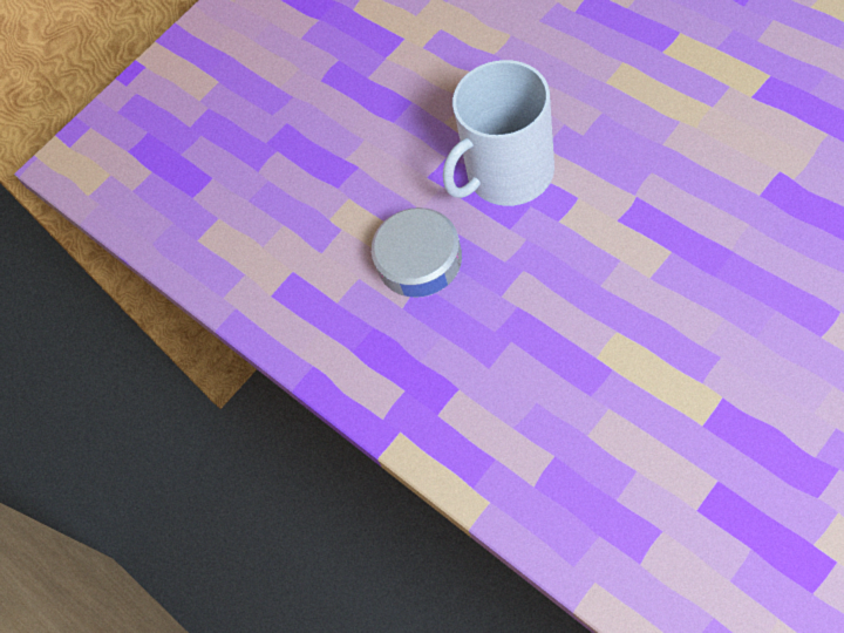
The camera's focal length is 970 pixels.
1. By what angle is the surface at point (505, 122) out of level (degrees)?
90 degrees.
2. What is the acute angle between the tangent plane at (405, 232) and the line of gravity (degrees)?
90 degrees.
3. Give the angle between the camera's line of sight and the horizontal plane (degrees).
62 degrees.
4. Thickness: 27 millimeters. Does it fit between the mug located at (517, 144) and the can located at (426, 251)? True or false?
False.
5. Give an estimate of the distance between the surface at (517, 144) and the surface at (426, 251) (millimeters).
131 millimeters.
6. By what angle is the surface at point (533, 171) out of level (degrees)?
90 degrees.
